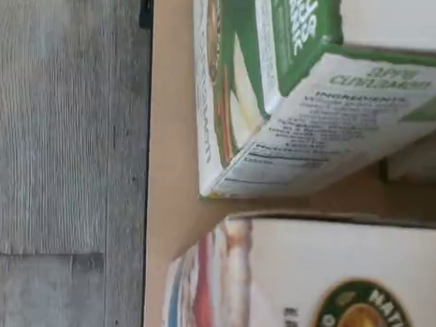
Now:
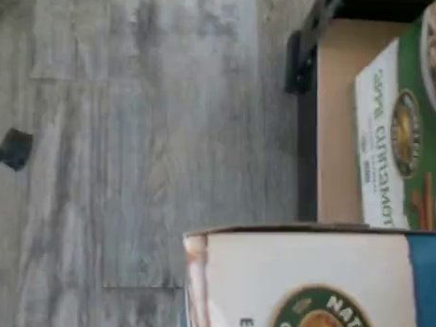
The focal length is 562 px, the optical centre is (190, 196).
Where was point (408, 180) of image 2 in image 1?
[215, 86]
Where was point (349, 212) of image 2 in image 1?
[184, 151]
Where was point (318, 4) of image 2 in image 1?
out of view
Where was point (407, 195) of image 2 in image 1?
[215, 106]
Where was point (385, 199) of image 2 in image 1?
[205, 121]
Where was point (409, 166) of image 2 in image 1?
[215, 68]
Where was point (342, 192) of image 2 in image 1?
[177, 127]
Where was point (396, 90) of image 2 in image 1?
out of view
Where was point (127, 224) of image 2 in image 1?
out of view
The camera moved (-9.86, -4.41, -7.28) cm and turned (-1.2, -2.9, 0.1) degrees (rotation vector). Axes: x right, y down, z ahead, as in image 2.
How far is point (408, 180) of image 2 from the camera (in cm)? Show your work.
Match in image 1: (215, 86)
Lens distortion: small
Corrected for the turn = (215, 86) rotated by (1.2, 2.9, -0.1) degrees = (244, 73)
Parallax in x = 244 − 408 = -164 px
Pixels from centre = 244 − 190 = 54 px
Depth = (focal length × move right − pixels from centre × move ahead) / parallax = (562 × (-9.86) − 54 × (-7.28)) / (-164) = (-5541.32 − (-393.12)) / (-164) = -5148.2 / (-164) = 31.4 cm
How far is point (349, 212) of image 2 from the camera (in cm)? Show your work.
Match in image 1: (184, 151)
Lens distortion: small
Corrected for the turn = (184, 151) rotated by (1.2, 2.9, -0.1) degrees = (212, 139)
Parallax in x = 212 − 349 = -137 px
Pixels from centre = 212 − 190 = 22 px
Depth = (focal length × move right − pixels from centre × move ahead) / parallax = (562 × (-9.86) − 22 × (-7.28)) / (-137) = (-5541.32 − (-160.16)) / (-137) = -5381.16 / (-137) = 39.3 cm
